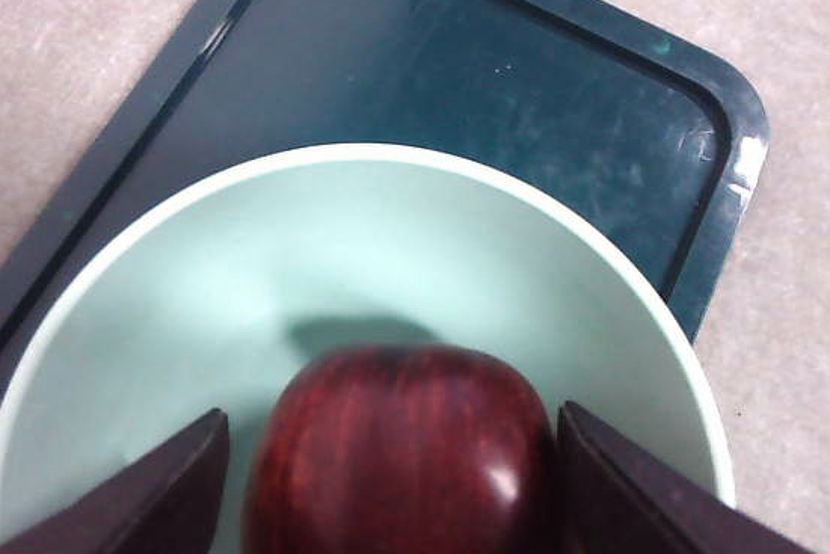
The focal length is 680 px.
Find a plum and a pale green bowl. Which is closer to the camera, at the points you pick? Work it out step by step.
Plum: at (406, 479), depth: about 10.1 cm
Pale green bowl: at (356, 245), depth: about 15.9 cm
Depths: 10.1 < 15.9
Closer to the camera: plum
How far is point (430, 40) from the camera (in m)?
0.206
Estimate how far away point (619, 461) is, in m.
0.098
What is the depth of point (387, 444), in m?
0.104
